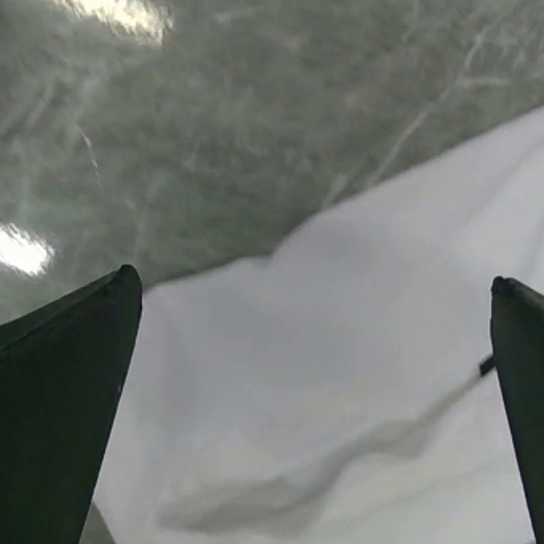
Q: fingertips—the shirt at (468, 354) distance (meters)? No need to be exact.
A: 0.21 m.
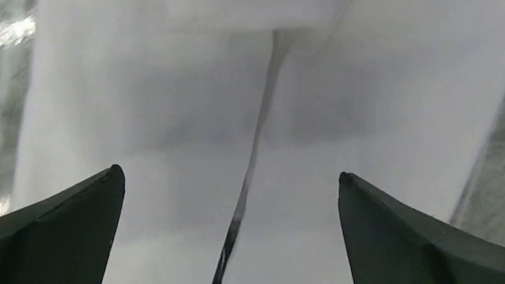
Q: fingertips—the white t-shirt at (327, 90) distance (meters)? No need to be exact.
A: 0.07 m.
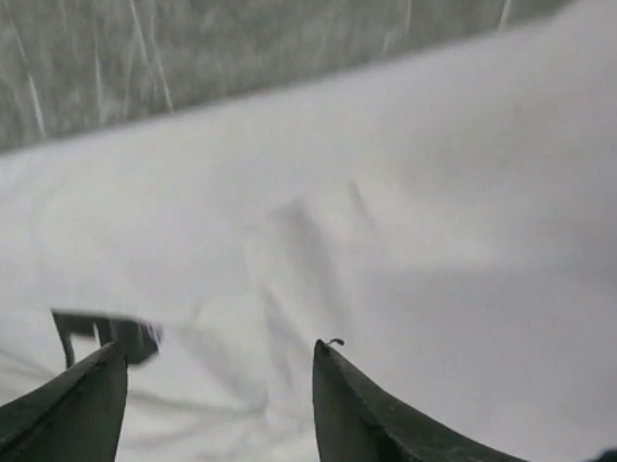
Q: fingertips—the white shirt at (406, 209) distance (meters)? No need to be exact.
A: 0.10 m.
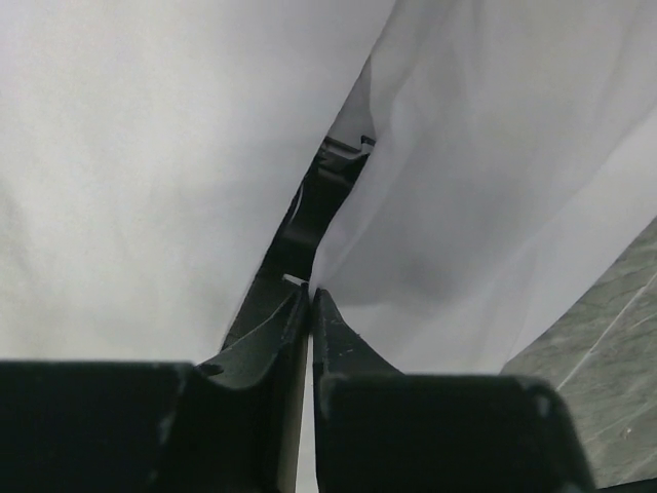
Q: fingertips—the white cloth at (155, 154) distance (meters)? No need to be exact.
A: 0.07 m.
